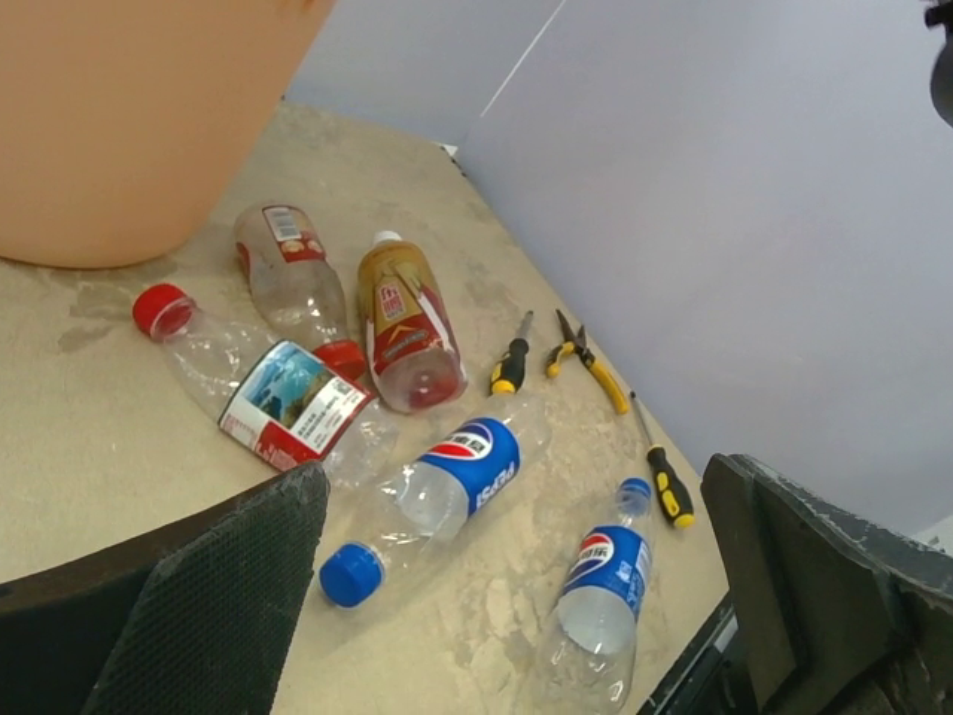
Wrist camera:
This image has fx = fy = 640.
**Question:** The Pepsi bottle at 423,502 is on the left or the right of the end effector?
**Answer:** left

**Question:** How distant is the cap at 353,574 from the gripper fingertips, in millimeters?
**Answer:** 231mm

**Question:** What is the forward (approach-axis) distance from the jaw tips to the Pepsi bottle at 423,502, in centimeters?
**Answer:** 11.4cm

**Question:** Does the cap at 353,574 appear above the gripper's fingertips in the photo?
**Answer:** no

